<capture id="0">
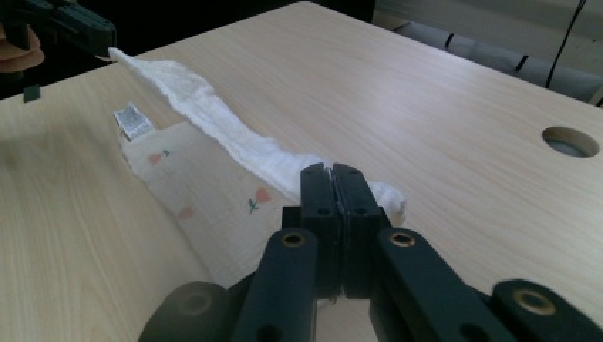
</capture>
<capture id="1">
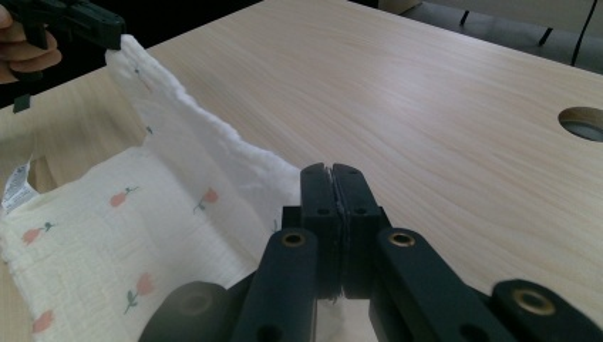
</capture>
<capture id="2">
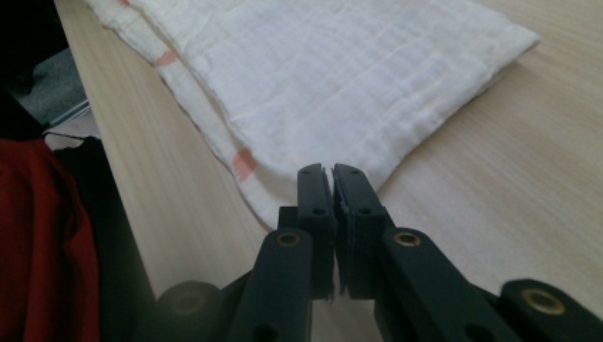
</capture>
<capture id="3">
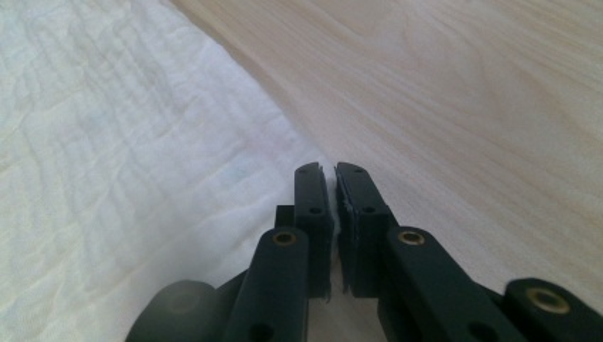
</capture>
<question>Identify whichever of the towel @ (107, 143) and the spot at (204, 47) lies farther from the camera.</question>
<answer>The spot at (204, 47) is the more distant one.</answer>
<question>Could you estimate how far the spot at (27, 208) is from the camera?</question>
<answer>The depth is 13.6 cm.</answer>
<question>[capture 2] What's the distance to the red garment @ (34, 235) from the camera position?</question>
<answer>19.3 cm from the camera.</answer>
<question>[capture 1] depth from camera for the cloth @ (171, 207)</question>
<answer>27.7 cm or so.</answer>
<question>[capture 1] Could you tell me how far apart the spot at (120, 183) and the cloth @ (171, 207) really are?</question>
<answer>7.5 cm or so.</answer>
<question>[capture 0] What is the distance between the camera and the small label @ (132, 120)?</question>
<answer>Roughly 39.1 cm.</answer>
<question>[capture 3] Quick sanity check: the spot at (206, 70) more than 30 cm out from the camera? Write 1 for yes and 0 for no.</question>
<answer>0</answer>
